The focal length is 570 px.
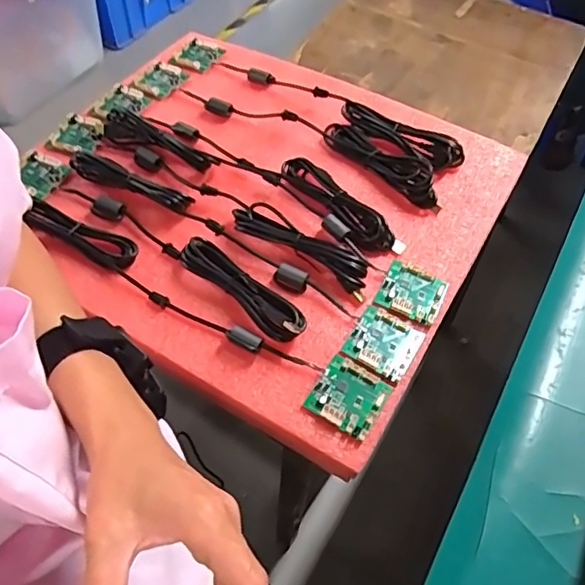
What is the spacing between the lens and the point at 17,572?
0.295 m

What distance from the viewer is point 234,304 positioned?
0.534m

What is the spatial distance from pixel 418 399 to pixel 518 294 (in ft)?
1.083

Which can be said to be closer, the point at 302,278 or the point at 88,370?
the point at 88,370

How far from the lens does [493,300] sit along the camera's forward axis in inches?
48.43

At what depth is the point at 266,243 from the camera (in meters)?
0.576

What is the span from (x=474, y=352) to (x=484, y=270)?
9.25 inches

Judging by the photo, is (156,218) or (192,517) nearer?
(192,517)

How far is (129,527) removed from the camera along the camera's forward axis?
0.248 m

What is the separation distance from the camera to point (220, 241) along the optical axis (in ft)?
1.856

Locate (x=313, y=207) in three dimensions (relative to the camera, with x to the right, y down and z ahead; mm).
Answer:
(22, -90, 602)

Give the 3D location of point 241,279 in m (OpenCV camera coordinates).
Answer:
(-0.047, -0.012, 0.527)

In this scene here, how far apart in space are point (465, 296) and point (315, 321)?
82.0 centimetres

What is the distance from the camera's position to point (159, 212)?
605 millimetres

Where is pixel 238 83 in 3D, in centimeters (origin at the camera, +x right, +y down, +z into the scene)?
(-7.1, -27.2, 74.6)

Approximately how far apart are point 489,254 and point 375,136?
748 millimetres

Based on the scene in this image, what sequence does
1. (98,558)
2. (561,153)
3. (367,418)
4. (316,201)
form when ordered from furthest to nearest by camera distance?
(561,153), (316,201), (367,418), (98,558)

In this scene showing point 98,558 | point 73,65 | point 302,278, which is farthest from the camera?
point 73,65

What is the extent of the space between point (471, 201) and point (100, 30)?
136.3 centimetres

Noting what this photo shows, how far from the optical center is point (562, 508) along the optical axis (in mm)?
235

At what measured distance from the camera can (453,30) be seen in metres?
1.002

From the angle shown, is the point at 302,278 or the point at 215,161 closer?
the point at 302,278

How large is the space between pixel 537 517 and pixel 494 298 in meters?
1.057
